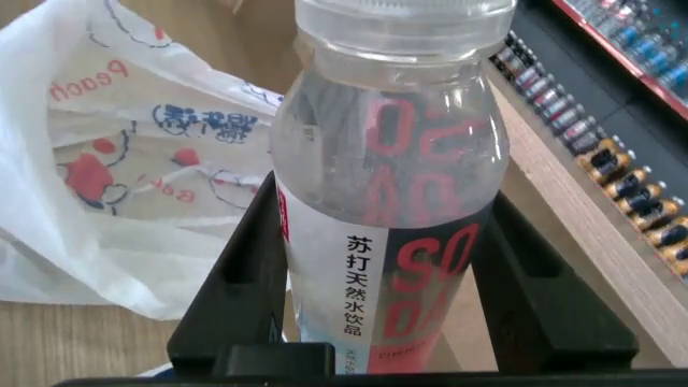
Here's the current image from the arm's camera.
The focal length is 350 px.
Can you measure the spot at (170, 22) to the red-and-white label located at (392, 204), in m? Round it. 0.59
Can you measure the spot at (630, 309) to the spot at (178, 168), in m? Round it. 0.40
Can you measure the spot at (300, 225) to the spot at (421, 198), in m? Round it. 0.03
